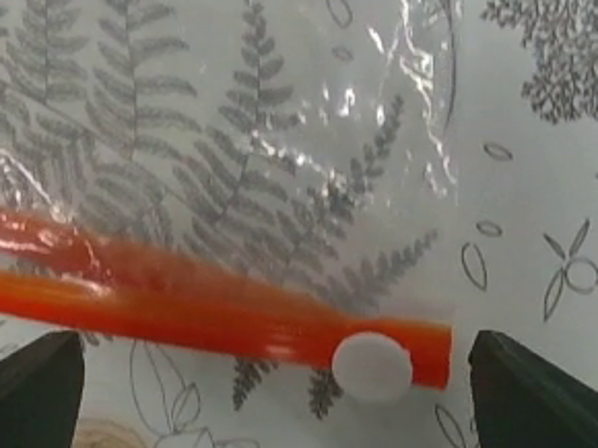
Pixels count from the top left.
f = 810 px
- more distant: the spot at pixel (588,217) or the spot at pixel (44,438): the spot at pixel (588,217)
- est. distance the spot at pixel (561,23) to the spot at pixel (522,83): 1.3 cm
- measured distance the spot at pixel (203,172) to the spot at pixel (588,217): 8.1 cm
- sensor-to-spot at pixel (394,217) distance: 17.0 cm
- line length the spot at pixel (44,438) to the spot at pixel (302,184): 7.6 cm
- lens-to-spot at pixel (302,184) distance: 17.4 cm
